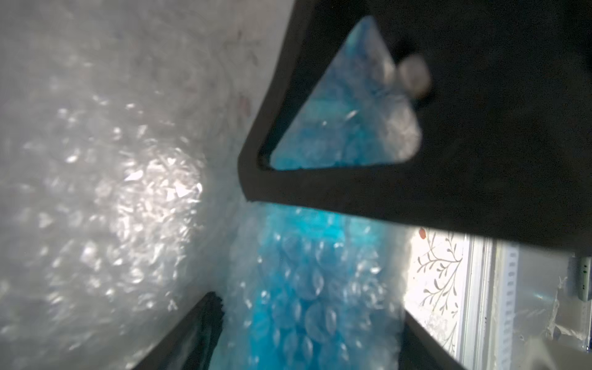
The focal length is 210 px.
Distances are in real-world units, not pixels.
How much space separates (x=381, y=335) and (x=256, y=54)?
0.127 meters

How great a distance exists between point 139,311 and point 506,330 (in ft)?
1.236

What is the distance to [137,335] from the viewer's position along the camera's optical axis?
8.6 centimetres

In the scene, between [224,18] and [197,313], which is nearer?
[197,313]

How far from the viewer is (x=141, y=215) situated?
8.6 centimetres

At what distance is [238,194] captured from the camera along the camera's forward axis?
10.4cm

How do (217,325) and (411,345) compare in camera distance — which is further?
(217,325)

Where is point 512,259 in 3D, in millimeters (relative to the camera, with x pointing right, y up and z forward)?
(265, -85, 253)

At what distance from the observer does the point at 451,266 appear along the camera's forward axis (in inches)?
7.66

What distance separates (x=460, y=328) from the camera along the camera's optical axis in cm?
20.3

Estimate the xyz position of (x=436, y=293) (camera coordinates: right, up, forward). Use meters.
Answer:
(0.124, -0.091, 0.184)

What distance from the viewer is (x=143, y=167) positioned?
8.6 cm

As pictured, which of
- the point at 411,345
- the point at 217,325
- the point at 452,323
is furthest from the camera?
the point at 452,323

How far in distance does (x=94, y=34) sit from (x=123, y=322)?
106mm

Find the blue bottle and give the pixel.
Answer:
(304,272)

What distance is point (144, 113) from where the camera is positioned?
0.086 meters

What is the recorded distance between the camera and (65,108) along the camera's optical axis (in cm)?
7.6
